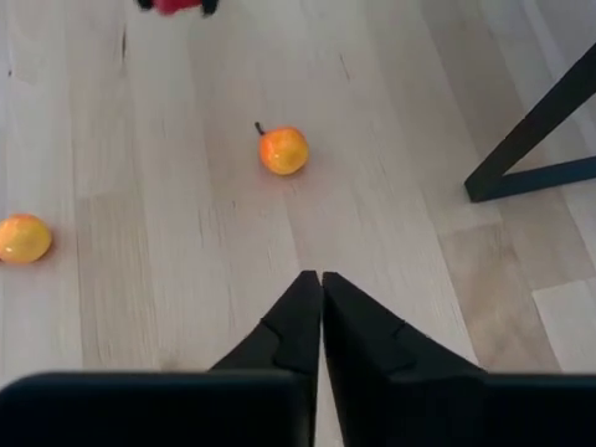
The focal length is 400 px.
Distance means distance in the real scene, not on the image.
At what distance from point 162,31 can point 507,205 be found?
0.289 metres

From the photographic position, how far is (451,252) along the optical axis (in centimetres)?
26.7

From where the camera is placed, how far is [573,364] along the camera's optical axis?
9.75 inches

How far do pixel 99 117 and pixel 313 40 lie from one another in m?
0.172

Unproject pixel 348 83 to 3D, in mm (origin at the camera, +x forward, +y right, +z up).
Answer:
(304, 38, 105)

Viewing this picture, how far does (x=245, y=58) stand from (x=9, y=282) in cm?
22.7

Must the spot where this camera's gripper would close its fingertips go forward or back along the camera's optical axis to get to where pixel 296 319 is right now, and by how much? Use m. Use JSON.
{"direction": "back", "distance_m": 0.034}

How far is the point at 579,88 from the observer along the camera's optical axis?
168 millimetres

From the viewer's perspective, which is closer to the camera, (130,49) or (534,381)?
(534,381)

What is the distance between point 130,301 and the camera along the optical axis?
0.250m

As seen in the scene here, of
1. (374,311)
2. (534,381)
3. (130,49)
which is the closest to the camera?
(534,381)

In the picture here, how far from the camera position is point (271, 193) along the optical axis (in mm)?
275

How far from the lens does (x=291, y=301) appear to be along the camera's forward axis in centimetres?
8.5

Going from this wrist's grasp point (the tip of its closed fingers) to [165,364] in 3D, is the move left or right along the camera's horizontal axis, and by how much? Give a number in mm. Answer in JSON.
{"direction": "left", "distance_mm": 87}

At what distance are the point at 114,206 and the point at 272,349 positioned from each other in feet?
0.785

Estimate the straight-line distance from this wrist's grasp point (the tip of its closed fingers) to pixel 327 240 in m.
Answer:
0.158

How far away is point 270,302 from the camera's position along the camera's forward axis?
9.97 inches

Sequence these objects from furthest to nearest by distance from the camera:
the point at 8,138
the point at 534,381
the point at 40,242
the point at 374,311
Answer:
the point at 8,138
the point at 40,242
the point at 374,311
the point at 534,381

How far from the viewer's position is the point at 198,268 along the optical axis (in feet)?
0.847

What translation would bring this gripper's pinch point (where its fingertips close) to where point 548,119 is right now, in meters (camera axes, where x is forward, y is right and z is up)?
(0.079, 0.109, 0.066)

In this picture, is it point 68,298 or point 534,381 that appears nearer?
point 534,381

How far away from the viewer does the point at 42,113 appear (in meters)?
0.289

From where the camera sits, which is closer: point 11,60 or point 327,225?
point 327,225

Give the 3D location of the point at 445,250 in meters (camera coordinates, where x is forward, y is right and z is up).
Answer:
(0.267, 0.096, -0.018)

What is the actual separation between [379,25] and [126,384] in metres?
0.344

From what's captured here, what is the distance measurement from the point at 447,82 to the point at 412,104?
0.113 ft

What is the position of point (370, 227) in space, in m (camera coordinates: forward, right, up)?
(0.270, 0.048, -0.003)
